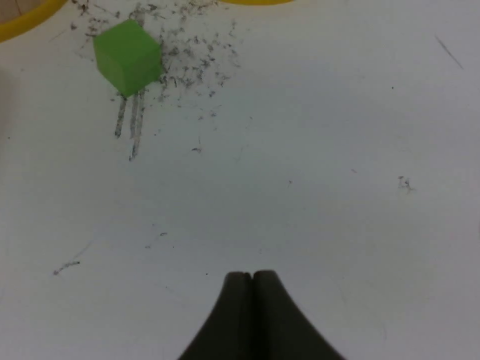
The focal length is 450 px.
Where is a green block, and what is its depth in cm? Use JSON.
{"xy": [127, 49], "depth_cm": 32.0}
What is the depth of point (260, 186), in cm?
32.7
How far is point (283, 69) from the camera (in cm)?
37.8
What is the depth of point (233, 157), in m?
0.334
